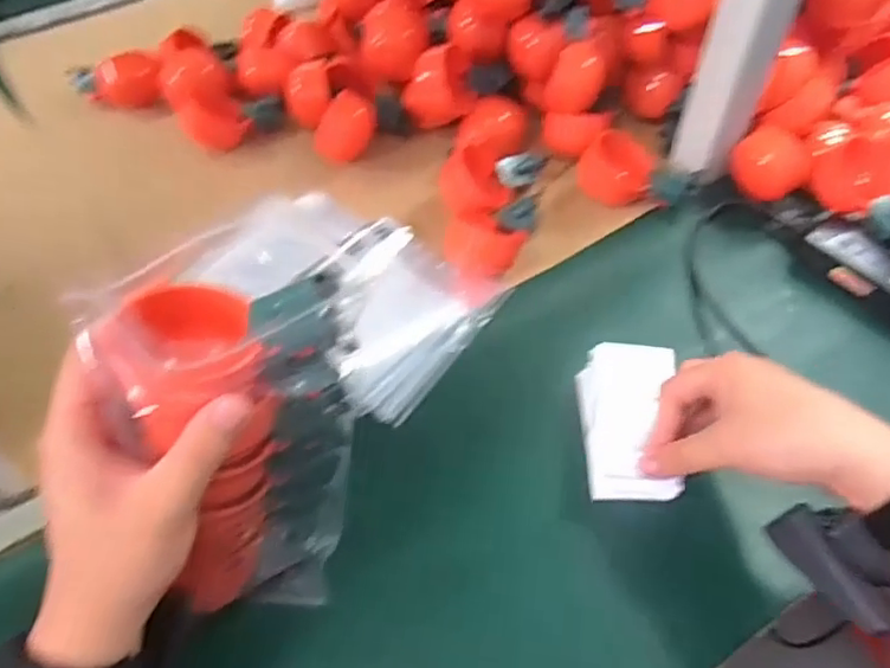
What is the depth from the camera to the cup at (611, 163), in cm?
64.1
